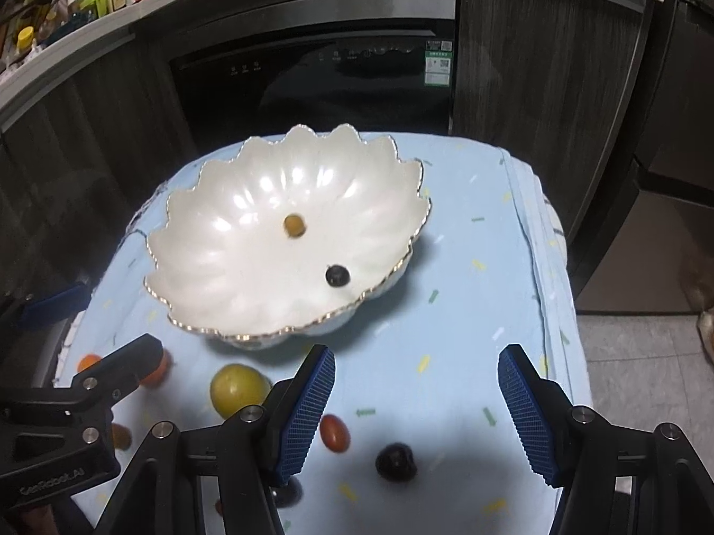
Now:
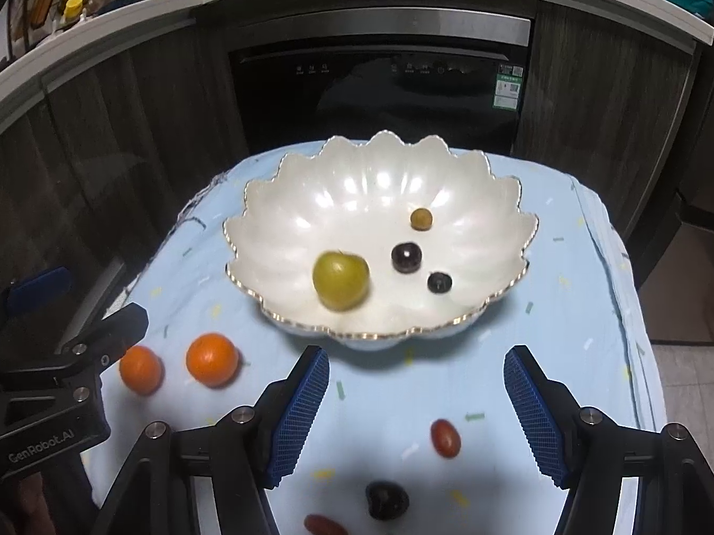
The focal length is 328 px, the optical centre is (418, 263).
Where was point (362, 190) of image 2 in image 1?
[280, 186]
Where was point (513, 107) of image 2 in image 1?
[446, 82]
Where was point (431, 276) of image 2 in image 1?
[329, 269]
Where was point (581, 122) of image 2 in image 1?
[521, 92]
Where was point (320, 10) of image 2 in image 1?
[247, 10]
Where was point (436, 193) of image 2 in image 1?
[348, 182]
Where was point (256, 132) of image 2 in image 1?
[201, 134]
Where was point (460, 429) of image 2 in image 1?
[350, 424]
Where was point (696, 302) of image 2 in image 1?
[666, 272]
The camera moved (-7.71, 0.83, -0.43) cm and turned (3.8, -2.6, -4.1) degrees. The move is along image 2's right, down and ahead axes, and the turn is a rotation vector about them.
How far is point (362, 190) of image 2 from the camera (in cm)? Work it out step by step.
Match in image 1: (280, 186)
Lens distortion: too large to triangulate
Estimated depth: about 37.5 cm
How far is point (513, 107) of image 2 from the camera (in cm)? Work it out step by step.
Match in image 1: (446, 82)
Lens distortion: too large to triangulate
Estimated depth: about 51.1 cm
